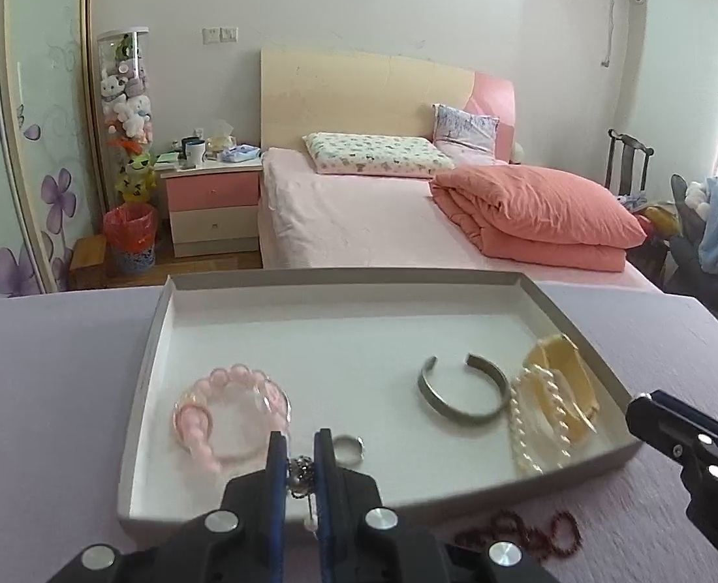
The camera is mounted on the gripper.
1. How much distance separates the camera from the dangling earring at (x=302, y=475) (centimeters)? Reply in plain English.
The distance between the lens and the dangling earring at (x=302, y=475) is 11.1 centimeters.
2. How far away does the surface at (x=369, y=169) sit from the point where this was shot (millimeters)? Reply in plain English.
The camera is separated from the surface at (x=369, y=169) by 1669 millimeters.
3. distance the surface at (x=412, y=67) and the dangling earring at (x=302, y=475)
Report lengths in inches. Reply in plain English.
The dangling earring at (x=302, y=475) lies at a distance from the surface at (x=412, y=67) of about 86.0 inches.
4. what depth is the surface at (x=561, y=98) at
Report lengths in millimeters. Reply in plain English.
The distance between the lens and the surface at (x=561, y=98) is 2206 millimeters.
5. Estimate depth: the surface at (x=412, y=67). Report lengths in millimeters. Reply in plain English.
From where the picture was taken, the surface at (x=412, y=67) is about 1877 millimeters away.
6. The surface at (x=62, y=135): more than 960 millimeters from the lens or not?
yes
